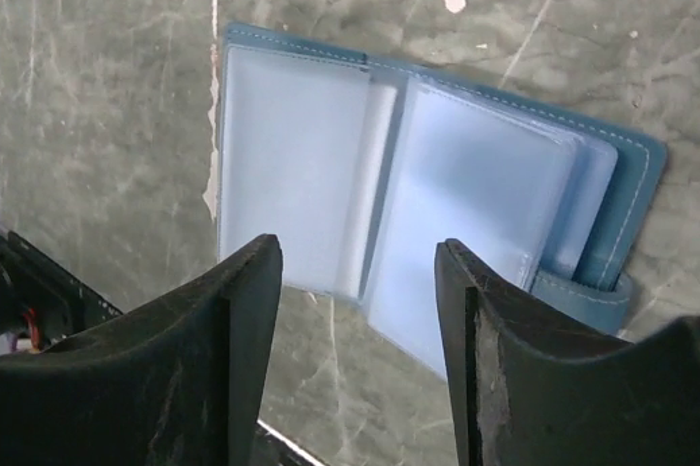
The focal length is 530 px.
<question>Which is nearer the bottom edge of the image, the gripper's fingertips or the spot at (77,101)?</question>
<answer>the gripper's fingertips</answer>
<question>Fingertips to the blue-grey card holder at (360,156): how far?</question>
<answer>around 51 mm</answer>
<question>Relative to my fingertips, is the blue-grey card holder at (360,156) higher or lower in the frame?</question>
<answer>higher</answer>
